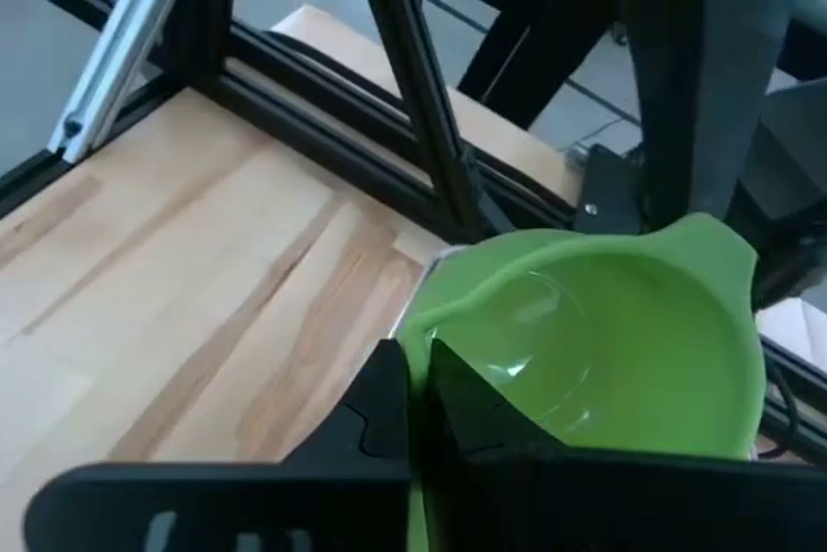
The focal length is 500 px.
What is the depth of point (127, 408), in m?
0.24
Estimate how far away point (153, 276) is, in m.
0.28
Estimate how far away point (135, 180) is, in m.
0.32
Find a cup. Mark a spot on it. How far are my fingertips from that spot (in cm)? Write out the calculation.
Where the fingertips would meet: at (399, 364), depth ≈ 10.9 cm
Cup: at (590, 345), depth ≈ 12.7 cm
Forward = object depth - fingertip depth = 12.7 - 10.9 = 1.8 cm
Right of the fingertips ≈ 5.1 cm
Down from the fingertips ≈ -0.1 cm
Distance = sqrt(forward^2 + right^2 + down^2) = sqrt(1.8^2 + 5.1^2 + (-0.1)^2) = 5.4 cm
